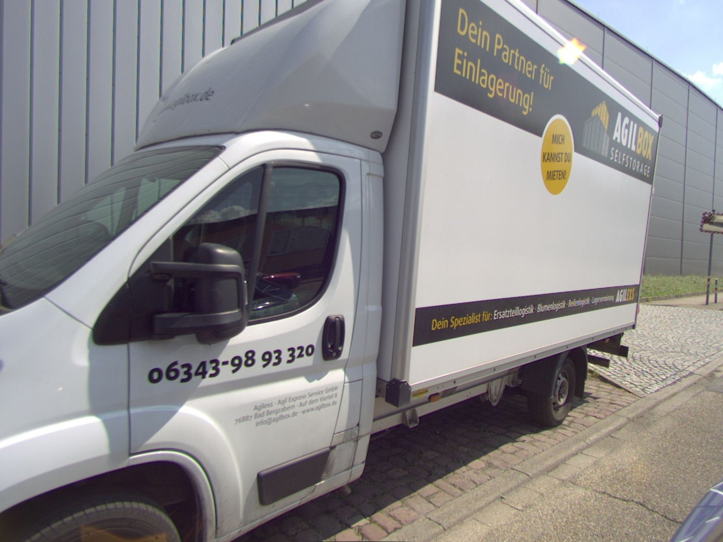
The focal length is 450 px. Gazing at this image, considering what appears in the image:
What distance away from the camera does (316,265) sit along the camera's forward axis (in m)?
2.15

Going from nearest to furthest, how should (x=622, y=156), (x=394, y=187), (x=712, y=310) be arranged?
(x=394, y=187)
(x=622, y=156)
(x=712, y=310)

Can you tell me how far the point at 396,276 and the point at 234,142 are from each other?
1141 millimetres

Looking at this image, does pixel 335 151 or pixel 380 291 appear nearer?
pixel 335 151

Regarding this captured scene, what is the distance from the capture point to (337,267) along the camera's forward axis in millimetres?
2228

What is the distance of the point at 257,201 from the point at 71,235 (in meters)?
1.84

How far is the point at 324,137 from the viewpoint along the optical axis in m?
2.17

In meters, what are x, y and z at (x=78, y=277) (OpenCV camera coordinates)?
(-0.95, 0.02, 1.51)

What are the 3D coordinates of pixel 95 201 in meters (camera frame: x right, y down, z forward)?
(-1.83, -0.46, 3.09)

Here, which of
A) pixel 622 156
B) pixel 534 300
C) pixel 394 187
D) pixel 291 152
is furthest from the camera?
pixel 622 156

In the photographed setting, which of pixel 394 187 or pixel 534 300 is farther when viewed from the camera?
pixel 534 300

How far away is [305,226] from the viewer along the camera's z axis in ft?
7.16

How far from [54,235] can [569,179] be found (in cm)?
376

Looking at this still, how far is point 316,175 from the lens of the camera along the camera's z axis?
214 centimetres

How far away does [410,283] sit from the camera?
2.47 m

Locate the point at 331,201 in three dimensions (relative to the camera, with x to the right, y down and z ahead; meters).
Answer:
(-0.13, -0.30, 1.98)

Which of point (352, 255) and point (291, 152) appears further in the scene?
point (352, 255)

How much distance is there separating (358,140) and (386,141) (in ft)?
0.69

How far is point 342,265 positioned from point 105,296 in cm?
103

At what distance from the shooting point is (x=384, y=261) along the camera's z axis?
2502 millimetres

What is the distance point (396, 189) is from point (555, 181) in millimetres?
1558

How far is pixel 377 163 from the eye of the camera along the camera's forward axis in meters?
2.45

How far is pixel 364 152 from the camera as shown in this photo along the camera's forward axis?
2.35 m
